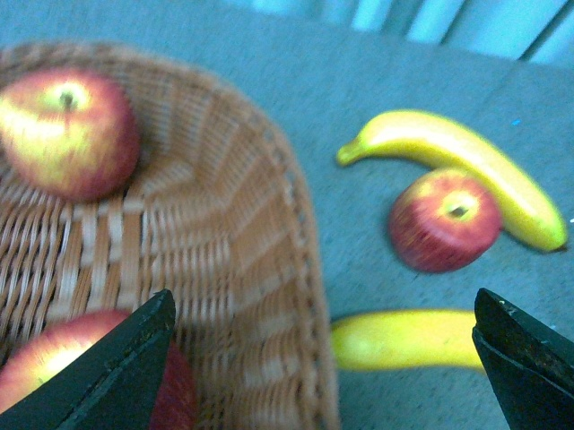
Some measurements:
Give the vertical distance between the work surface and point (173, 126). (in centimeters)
3.6 centimeters
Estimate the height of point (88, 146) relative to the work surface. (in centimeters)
7.0 centimeters
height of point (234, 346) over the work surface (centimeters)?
1.6 centimeters
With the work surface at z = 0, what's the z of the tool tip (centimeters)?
13.2 centimeters
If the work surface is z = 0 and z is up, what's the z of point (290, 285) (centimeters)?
6.1 centimeters
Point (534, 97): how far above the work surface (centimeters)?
0.0 centimeters
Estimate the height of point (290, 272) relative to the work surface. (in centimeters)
6.2 centimeters
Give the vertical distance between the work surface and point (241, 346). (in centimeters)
2.1 centimeters
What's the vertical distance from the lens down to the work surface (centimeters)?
22.7 centimeters
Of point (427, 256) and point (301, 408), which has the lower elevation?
point (427, 256)
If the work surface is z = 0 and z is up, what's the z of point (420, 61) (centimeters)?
0.0 centimeters
